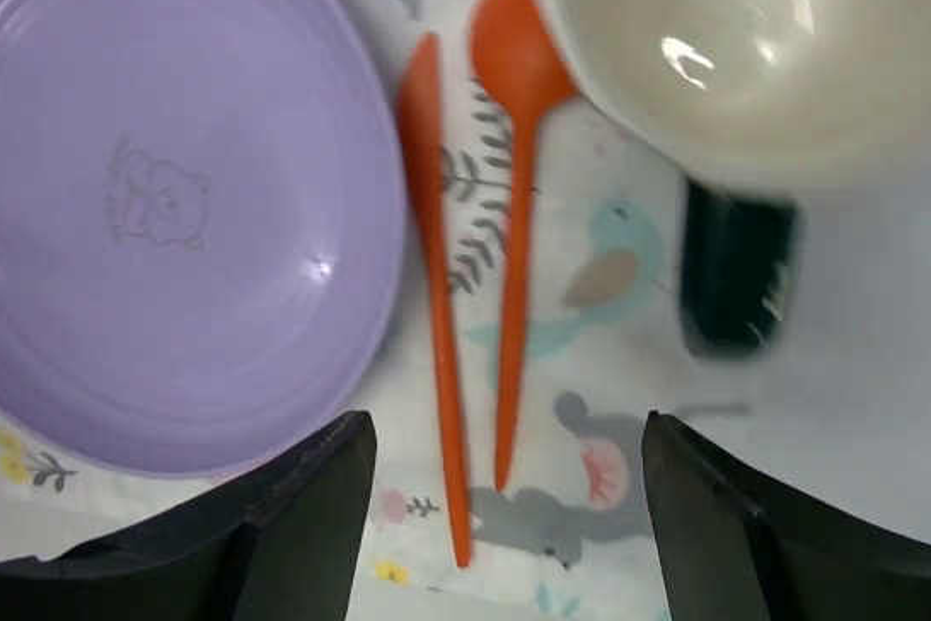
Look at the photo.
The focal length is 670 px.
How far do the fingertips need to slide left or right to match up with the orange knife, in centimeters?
left by 2.3

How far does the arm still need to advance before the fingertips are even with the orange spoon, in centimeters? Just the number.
9.3

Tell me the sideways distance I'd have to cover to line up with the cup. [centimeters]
right by 6.7

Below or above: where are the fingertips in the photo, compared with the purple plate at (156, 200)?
below

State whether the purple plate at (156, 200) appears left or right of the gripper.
left

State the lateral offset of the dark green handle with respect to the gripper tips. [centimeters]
right by 4.2

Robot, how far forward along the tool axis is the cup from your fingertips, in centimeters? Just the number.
11.5

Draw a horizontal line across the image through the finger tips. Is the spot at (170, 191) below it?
no

